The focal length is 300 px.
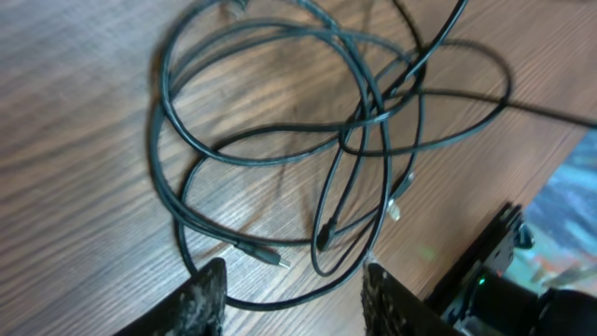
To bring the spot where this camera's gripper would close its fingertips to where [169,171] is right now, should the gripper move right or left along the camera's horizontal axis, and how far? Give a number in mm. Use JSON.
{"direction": "left", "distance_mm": 77}

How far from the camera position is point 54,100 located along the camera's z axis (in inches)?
5.68

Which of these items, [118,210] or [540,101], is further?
[540,101]

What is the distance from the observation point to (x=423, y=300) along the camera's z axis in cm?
38.7

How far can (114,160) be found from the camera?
0.537 feet

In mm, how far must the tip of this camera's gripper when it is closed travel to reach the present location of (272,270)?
155

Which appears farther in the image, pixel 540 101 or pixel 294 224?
pixel 540 101

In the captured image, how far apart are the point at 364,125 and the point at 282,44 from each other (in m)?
0.086

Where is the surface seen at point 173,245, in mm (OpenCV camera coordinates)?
(-80, 49, 192)

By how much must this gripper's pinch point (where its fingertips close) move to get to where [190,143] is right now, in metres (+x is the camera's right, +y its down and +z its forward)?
(-0.064, -0.049, 0.084)

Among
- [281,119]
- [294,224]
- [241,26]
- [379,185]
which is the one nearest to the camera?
[241,26]

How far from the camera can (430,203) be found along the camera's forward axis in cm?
34.5

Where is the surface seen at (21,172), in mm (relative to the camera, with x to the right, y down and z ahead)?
(-133, 2, 144)

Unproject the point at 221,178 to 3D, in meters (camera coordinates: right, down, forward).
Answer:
(-0.051, 0.007, 0.200)

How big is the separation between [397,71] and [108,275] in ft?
0.871

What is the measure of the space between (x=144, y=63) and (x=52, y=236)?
10.3 centimetres

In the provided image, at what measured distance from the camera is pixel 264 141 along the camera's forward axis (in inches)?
8.33

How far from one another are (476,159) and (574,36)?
288 millimetres

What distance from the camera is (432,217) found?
0.355 m

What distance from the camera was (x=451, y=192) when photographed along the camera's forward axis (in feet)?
1.202

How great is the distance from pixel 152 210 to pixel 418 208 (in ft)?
0.882

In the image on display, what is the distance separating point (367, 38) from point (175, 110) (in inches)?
6.24

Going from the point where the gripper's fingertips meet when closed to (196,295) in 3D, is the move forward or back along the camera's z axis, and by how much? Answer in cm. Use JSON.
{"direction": "back", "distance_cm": 2.6}

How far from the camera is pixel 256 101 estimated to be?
202mm

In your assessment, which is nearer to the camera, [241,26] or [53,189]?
[53,189]

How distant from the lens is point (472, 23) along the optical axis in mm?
315

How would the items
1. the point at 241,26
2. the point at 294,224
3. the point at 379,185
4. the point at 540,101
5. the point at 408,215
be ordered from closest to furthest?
1. the point at 241,26
2. the point at 294,224
3. the point at 379,185
4. the point at 408,215
5. the point at 540,101
